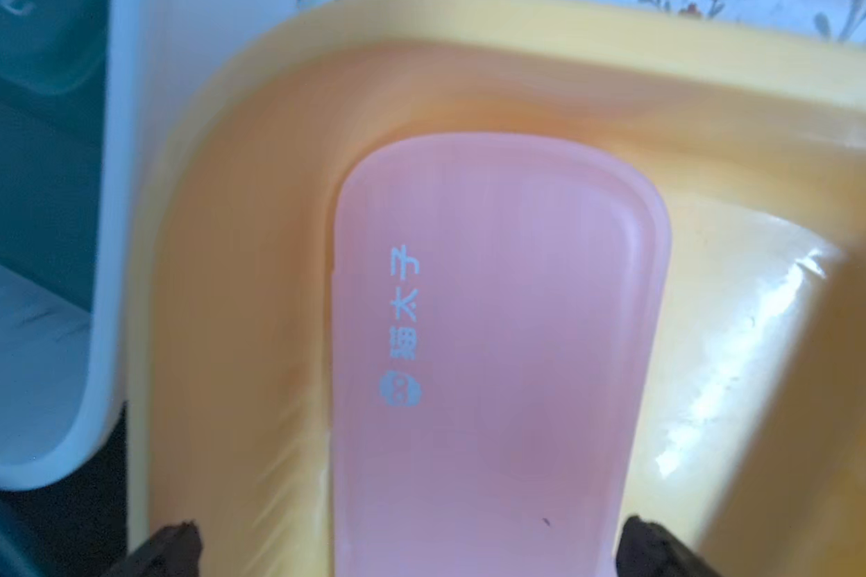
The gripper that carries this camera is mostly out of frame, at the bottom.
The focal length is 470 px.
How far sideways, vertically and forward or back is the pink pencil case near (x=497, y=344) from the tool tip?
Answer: About 1.8 cm right, 2.5 cm up and 3.3 cm forward.
